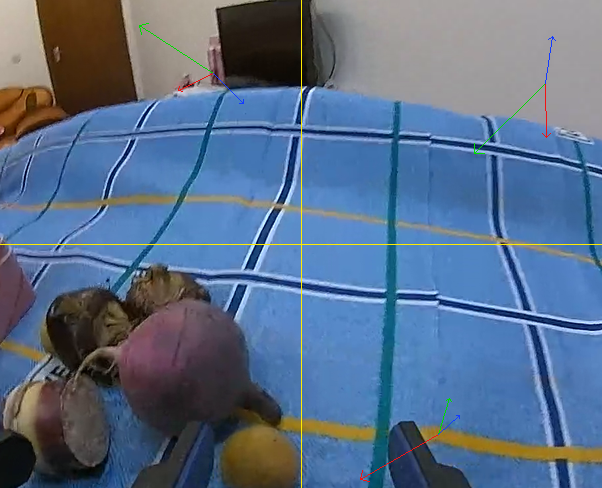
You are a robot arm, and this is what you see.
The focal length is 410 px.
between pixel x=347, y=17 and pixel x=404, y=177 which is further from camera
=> pixel x=347, y=17
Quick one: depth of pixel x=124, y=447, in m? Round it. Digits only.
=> 0.14
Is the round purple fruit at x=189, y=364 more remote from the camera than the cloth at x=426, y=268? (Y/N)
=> N
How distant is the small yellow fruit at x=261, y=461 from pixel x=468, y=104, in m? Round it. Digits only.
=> 1.39
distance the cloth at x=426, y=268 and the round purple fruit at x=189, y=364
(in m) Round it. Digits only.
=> 0.15
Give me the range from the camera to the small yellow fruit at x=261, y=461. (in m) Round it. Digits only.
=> 0.11
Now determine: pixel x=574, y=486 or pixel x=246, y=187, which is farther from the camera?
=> pixel x=246, y=187
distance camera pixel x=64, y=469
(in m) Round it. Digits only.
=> 0.11
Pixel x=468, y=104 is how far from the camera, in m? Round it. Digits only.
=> 1.25
